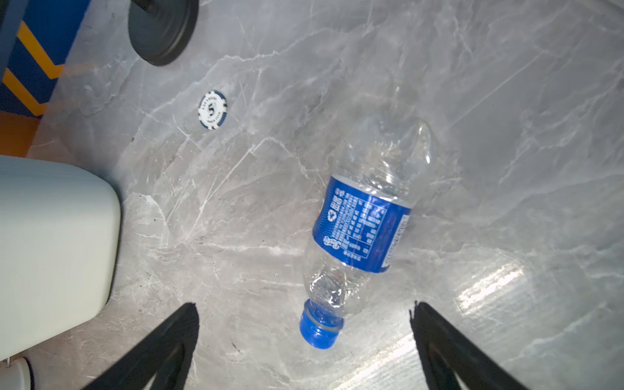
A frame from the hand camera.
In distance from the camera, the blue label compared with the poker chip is closer.
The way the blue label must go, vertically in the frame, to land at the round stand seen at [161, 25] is up.
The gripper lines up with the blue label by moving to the right.
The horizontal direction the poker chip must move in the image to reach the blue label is right.
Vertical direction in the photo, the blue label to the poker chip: up.
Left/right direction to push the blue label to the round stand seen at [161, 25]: left.
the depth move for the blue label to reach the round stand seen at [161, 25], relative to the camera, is farther
